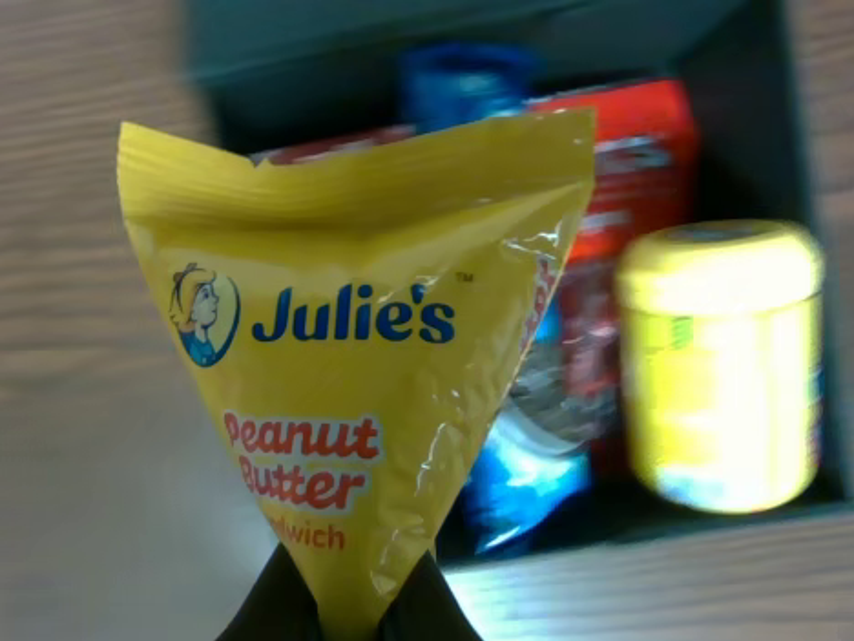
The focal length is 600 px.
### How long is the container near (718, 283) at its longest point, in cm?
10

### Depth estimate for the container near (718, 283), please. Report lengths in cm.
18

